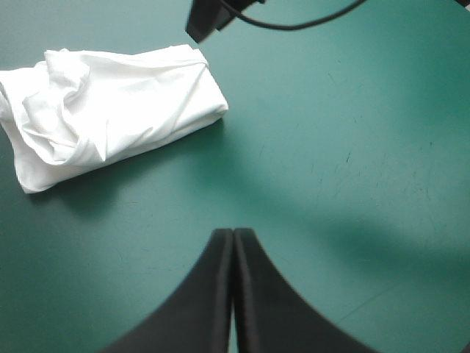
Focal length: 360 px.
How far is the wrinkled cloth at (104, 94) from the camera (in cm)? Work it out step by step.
Physical size ≈ 12.7 cm
Opposite edges: (88, 51), (128, 157)
Apparent size = √((128 − 88)² + (157 − 51)²) = 113 px
Distance = focal length × physical size ÷ apparent size = 360 × 12.7 ÷ 113 = 40.5 cm
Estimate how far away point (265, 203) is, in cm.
42.6
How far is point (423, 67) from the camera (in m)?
0.590
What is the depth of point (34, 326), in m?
0.331
